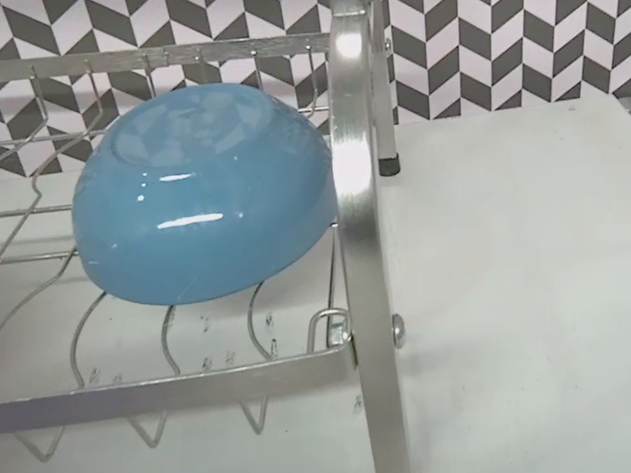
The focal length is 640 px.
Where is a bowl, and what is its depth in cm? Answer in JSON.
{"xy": [203, 199], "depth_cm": 24.0}
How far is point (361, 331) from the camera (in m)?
0.18
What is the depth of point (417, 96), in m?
0.49
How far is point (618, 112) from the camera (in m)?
0.47
